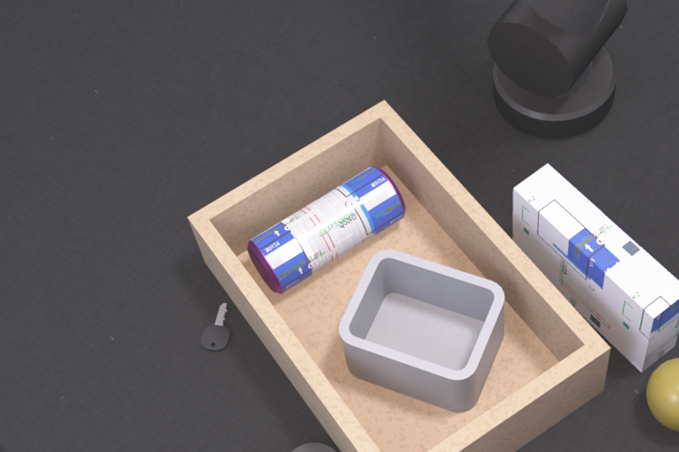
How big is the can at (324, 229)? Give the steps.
Actual size ≈ 13.8 cm
Edges: (258, 271), (396, 185)
Size in the image = √((396 − 258)² + (271 − 185)²) = 163 px
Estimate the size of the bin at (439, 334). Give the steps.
Actual size ≈ 12.5 cm
Edges: (349, 303), (496, 354)
Size in the image = √((496 − 349)² + (354 − 303)²) = 156 px
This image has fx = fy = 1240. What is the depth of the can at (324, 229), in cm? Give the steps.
Depth = focal length × actual size ÷ size in the image = 1240 × 13.8 ÷ 163 = 105.0 cm
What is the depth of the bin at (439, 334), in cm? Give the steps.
Depth = focal length × actual size ÷ size in the image = 1240 × 12.5 ÷ 156 = 99.4 cm
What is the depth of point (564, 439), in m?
0.971
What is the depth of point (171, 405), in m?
1.024
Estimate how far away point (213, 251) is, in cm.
101.2
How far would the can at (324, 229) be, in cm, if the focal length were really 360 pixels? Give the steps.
Depth = focal length × actual size ÷ size in the image = 360 × 13.8 ÷ 163 = 30.5 cm
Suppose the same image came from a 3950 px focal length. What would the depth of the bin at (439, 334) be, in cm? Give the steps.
Depth = focal length × actual size ÷ size in the image = 3950 × 12.5 ÷ 156 = 316.5 cm
